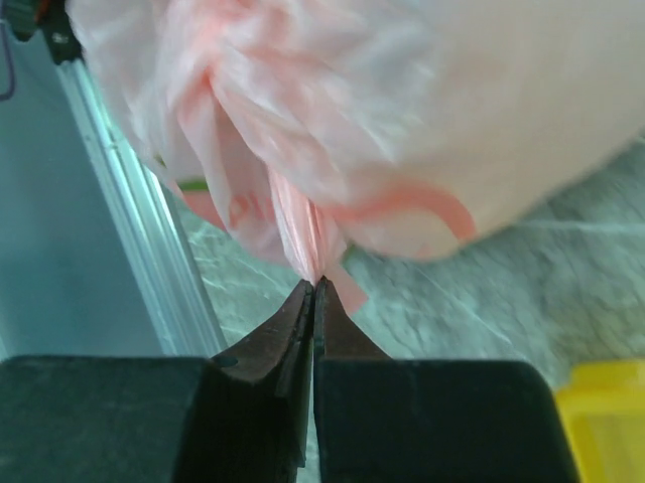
- what is distance of point (418, 349) to the camera
Measure in inches. Tell me briefly.
- Maybe 12 inches.
- between point (458, 297) and point (241, 317) which is further from camera
Tell me briefly.
- The more distant is point (241, 317).
- How far is point (63, 322) from me, looking through this camera? Measure in inches. Tell me briefly.
- 22 inches.
- I'm trying to tell which is farther from the camera, point (151, 209) or point (172, 423). Tell me briefly.
- Probably point (151, 209).
- distance camera point (81, 177)
Measure in inches. Tell me briefly.
- Looks like 18 inches.
